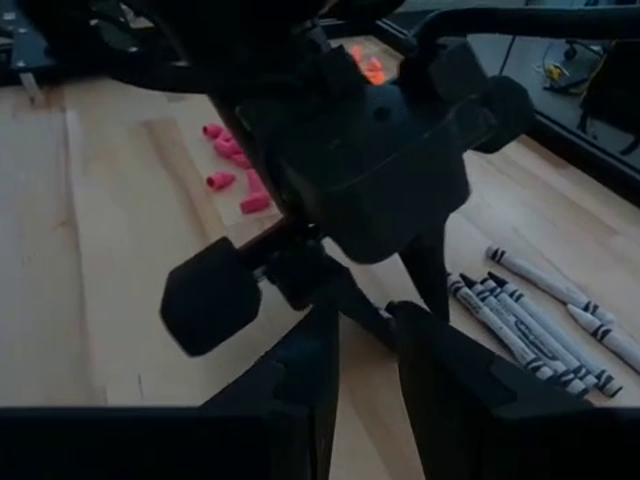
Please compare the point at (91, 303) and the point at (182, 159) and say which is nearer to the camera.
the point at (91, 303)

How far away does the point at (179, 78) sit from the point where this was shot? A rough figure will do.
roughly 17 cm

Please determine whether the point at (300, 315) is closer to the camera than the point at (7, 102). Reply YES or NO.
YES

Looking at this photo, what's the depth of the point at (92, 148)? A rough figure will do.
roughly 37 cm

What's the z-distance of the point at (522, 386) from the camera? A rough figure will do.
roughly 6 cm

